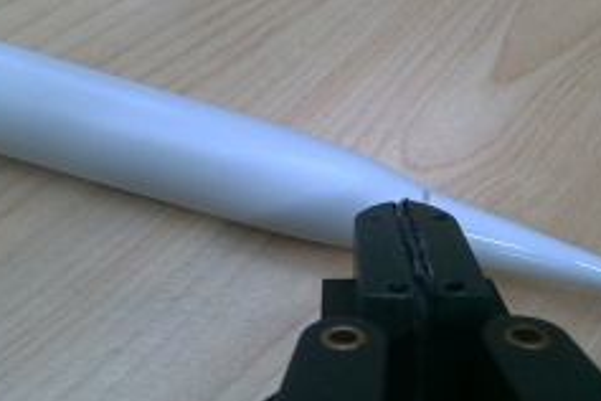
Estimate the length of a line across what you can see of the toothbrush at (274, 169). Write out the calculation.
Real size ≈ 2.4 cm
Edge pixels: (258, 226), (287, 129)
Apparent size = √((287 - 258)² + (226 - 129)²) = 101 px
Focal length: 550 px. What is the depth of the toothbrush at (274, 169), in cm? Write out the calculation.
Depth = focal length × real size / apparent size = 550 × 2.4 / 101 = 13.1 cm
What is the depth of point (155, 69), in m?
0.153
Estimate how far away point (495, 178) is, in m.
0.154
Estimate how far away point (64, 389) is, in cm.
11.9
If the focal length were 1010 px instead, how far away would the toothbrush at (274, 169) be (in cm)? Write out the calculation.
Depth = focal length × real size / apparent size = 1010 × 2.4 / 101 = 24.0 cm
